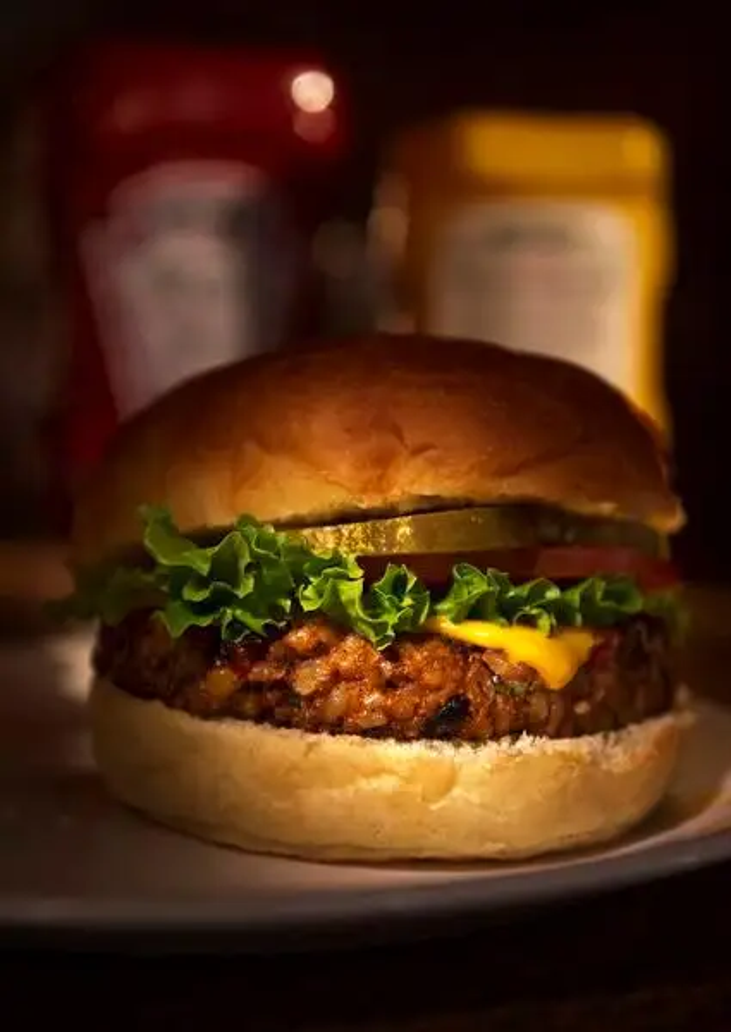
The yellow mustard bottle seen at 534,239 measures 7.8 centimetres across.
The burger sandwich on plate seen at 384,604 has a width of 11.2 centimetres.
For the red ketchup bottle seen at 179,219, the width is 7.3 centimetres.
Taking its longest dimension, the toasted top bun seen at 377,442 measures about 10.4 centimetres.
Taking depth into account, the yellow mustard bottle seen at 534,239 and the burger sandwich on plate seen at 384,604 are 22.0 centimetres apart.
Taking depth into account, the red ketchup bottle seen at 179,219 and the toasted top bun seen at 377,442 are 20.9 centimetres apart.
